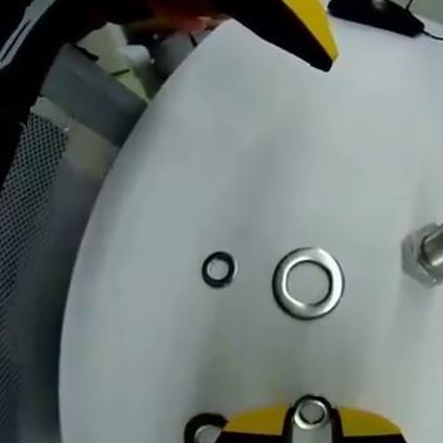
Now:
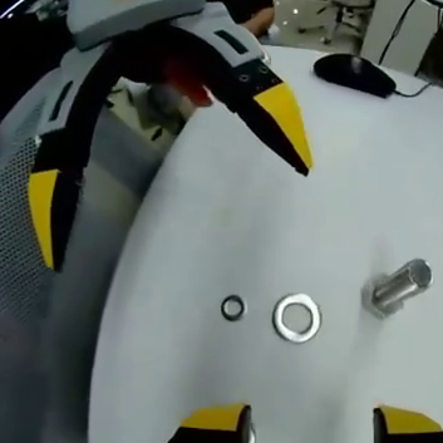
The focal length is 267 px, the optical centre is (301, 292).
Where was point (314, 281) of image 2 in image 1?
[335, 235]
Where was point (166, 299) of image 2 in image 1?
[138, 261]
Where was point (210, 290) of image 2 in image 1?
[194, 248]
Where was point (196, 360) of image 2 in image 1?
[171, 341]
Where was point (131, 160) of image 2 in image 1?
[116, 111]
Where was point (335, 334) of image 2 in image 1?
[364, 307]
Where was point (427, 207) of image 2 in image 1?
out of view
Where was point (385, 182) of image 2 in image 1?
[423, 117]
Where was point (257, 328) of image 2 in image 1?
[252, 297]
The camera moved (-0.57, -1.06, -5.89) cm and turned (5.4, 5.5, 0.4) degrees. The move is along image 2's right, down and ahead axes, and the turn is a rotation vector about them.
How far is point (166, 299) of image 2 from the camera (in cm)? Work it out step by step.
Match in image 1: (138, 261)
Lens distortion: too large to triangulate
Depth ≈ 18.7 cm
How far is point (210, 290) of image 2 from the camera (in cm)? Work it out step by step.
Match in image 1: (194, 248)
Lens distortion: too large to triangulate
Depth ≈ 19.1 cm
